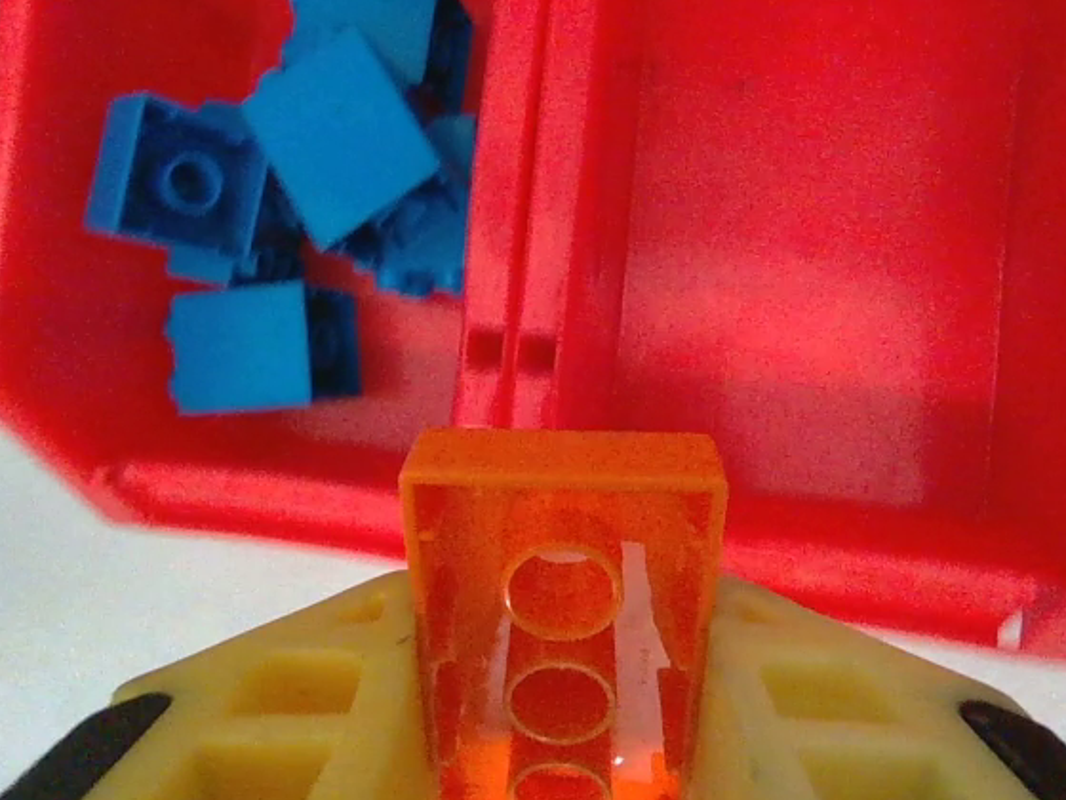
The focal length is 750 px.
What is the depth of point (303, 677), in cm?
7.2
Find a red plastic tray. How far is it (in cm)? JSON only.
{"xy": [819, 159], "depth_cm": 20.0}
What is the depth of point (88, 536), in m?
0.237
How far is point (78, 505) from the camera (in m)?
0.238
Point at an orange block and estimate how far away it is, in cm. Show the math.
Position in the image: (566, 547)
Endpoints: (417, 618), (709, 618)
Size in pixels = 709 − 417 = 292 px
Real size ≈ 2.9 cm
Depth = focal length × real size / size in pixels = 750 × 2.9 / 292 = 7.4 cm
